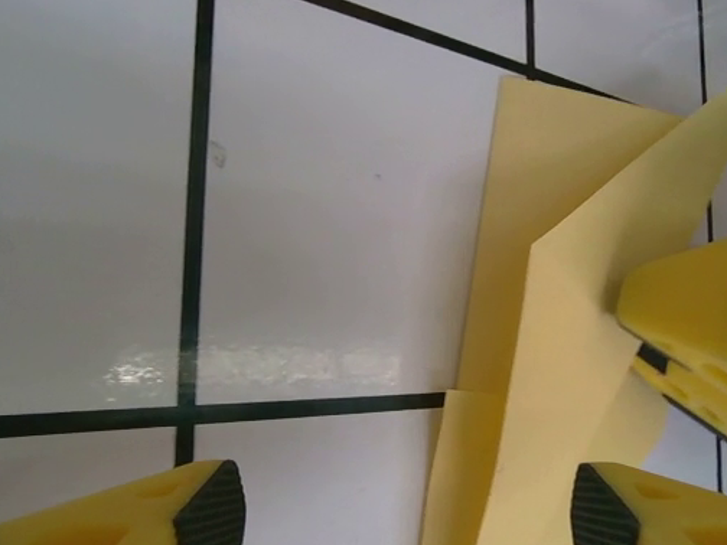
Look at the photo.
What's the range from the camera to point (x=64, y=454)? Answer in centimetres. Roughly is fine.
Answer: Around 11 cm.
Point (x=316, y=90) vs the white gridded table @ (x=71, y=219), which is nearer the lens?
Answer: It looks like the white gridded table @ (x=71, y=219) is nearer.
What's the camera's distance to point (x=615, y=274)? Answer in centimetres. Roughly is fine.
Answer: Approximately 15 cm.
